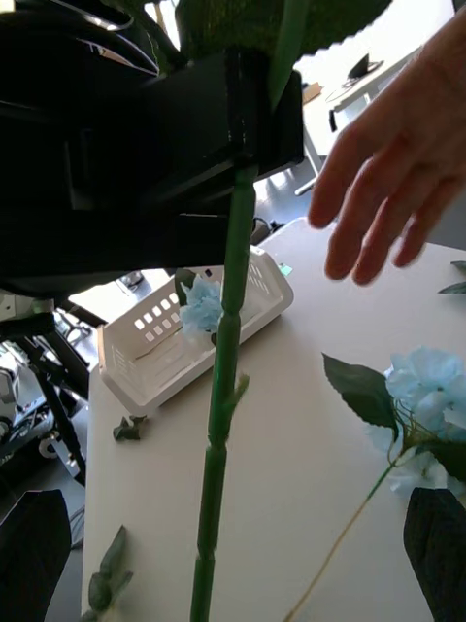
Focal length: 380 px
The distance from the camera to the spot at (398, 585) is 32 cm.
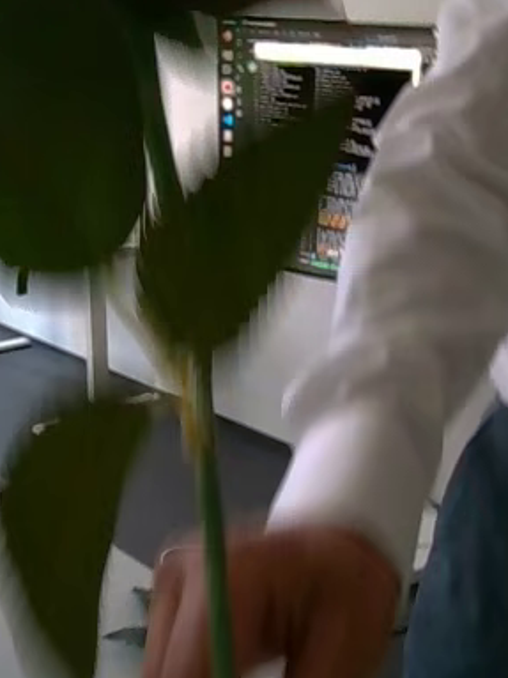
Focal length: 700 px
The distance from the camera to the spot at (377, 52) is 163 cm.
